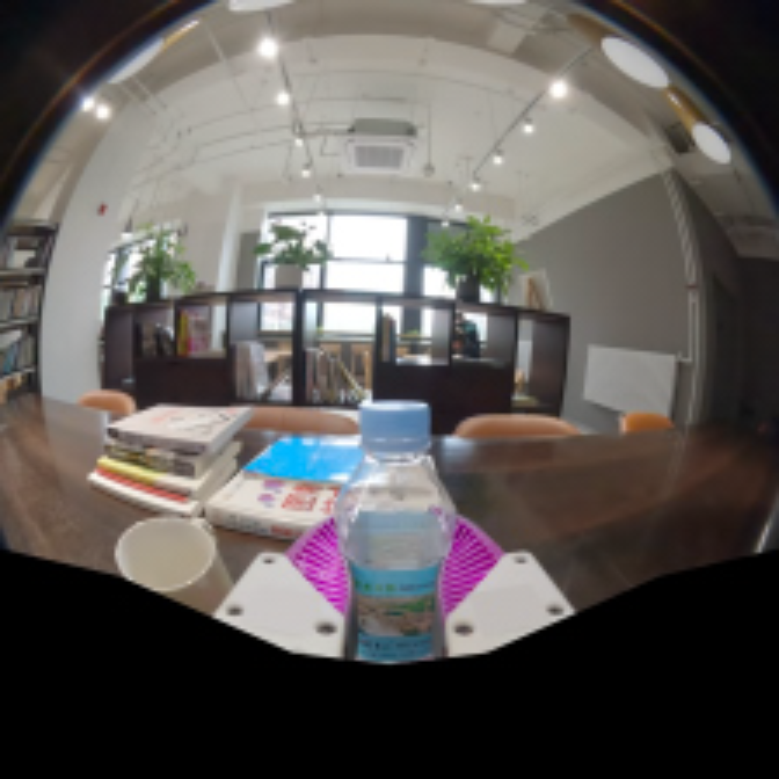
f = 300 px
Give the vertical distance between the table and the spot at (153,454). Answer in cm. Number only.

5.7

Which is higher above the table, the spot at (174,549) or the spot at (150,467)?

spot at (174,549)

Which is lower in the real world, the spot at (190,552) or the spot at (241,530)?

spot at (241,530)

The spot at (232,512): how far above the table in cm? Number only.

2.7

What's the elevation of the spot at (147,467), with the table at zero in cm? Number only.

3.9

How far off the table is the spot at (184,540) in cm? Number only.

7.7

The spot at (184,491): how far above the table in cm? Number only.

2.7

